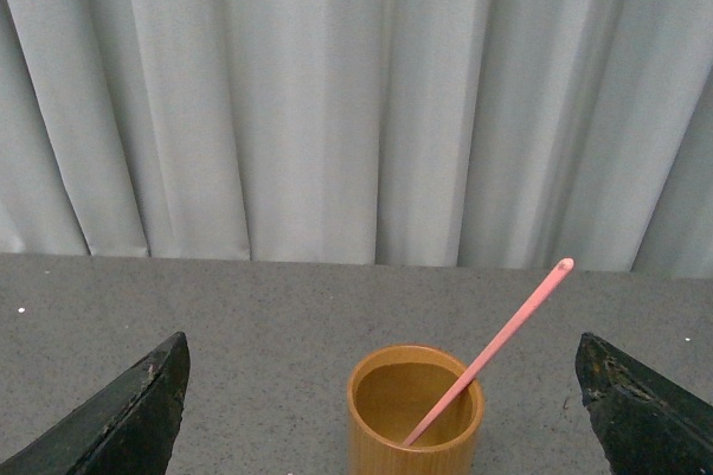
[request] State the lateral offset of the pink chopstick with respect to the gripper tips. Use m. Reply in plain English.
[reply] The lateral shift required before the jaws line up with the pink chopstick is 0.111m right.
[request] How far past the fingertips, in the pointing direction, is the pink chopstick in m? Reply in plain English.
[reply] Along the tool axis, the pink chopstick sits beyond the tool tip by 0.132m.
